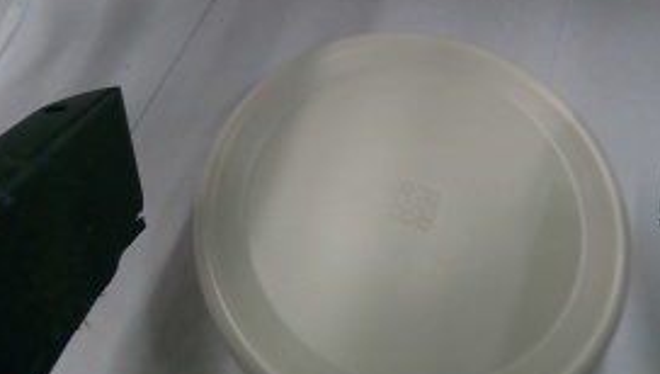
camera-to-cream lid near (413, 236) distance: 9.9 centimetres
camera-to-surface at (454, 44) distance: 11.6 centimetres
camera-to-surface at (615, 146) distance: 12.5 centimetres
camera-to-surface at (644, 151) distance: 12.4 centimetres
